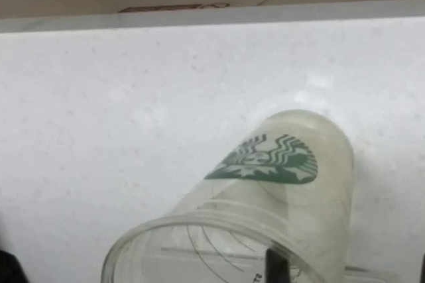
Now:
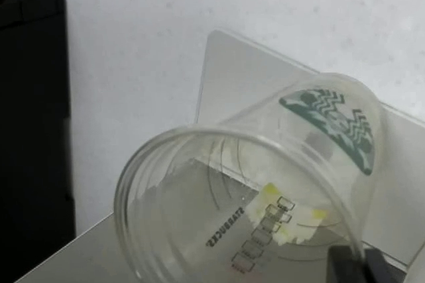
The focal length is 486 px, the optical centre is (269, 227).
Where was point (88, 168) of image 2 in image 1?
out of view
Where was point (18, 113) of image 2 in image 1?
out of view
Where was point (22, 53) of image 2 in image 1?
out of view
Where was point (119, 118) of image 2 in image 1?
out of view
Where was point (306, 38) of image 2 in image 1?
[212, 232]
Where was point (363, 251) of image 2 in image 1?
on the gripper
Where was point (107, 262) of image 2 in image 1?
out of view
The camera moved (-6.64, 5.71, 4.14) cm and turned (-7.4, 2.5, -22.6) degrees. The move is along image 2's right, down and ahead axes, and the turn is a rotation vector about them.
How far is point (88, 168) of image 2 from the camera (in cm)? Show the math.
Same point in image 1: out of view, so can't triangulate
Depth ~ 45.7 cm
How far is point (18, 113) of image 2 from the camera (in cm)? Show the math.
Same point in image 1: out of view, so can't triangulate
Depth ~ 38.1 cm
